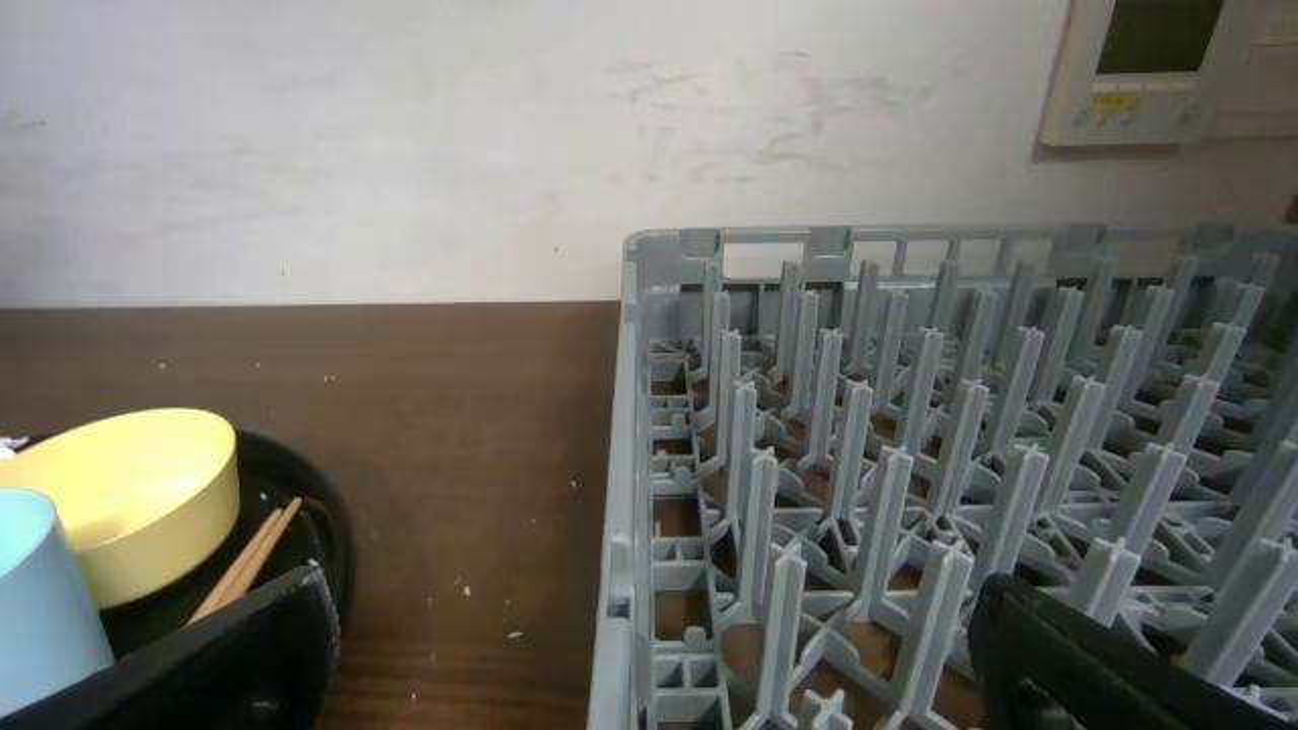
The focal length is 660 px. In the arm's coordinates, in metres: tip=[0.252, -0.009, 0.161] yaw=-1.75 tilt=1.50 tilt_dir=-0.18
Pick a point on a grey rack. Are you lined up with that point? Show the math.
Grey rack: at (1106, 463)
Spot straight below the gripper: below the picture
Error right in the picture ≈ 0.254 m
Error up in the picture ≈ 0.230 m
Picture right, in the arm's axes = (cos(yaw), sin(yaw)) = (cos(-1.75), sin(-1.75)) = (-0.178, -0.984)
Picture up, in the arm's axes = (-sin(yaw), cos(yaw)) = (0.984, -0.178)
Move = error right × picture right + error up × picture up = 0.254 × (-0.178, -0.984) + 0.230 × (0.984, -0.178) = (0.181, -0.291) m
Target = tip + move = (0.252, -0.009) + (0.181, -0.291) = (0.433, -0.300) m
Length of the move = √(0.181² + (-0.291)²) = 0.343 m
Lined up (within 0.02 m)? 0.343 ≥ 0.02, so no
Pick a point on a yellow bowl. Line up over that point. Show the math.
Yellow bowl: at (136, 475)
Spot straight below the gripper: below the picture
Error right in the picture ≈ -0.291 m
Error up in the picture ≈ 0.226 m
Picture right, in the arm's axes = (cos(yaw), sin(yaw)) = (cos(-1.75), sin(-1.75)) = (-0.178, -0.984)
Picture up, in the arm's axes = (-sin(yaw), cos(yaw)) = (0.984, -0.178)
Move = error right × picture right + error up × picture up = -0.291 × (-0.178, -0.984) + 0.226 × (0.984, -0.178) = (0.274, 0.246) m
Target = tip + move = (0.252, -0.009) + (0.274, 0.246) = (0.526, 0.237) m
Length of the move = √(0.274² + 0.246²) = 0.368 m
Lined up before moving (within 0.02 m)? 0.368 ≥ 0.02, so no
